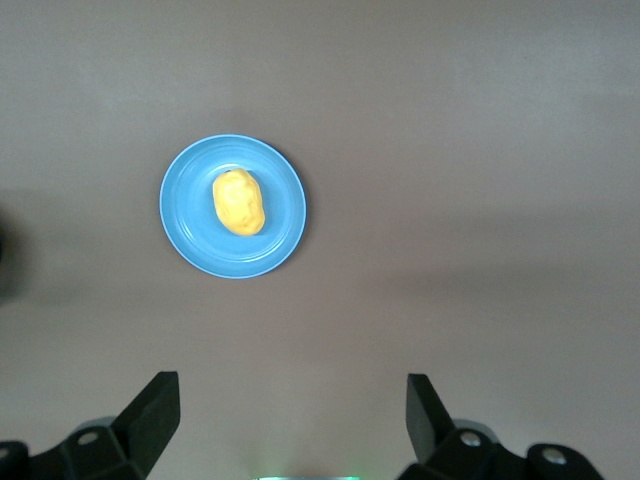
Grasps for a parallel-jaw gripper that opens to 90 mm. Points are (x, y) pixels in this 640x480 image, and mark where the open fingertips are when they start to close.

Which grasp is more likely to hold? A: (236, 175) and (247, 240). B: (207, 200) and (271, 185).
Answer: B

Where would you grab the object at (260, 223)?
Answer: [[211, 204], [270, 199]]

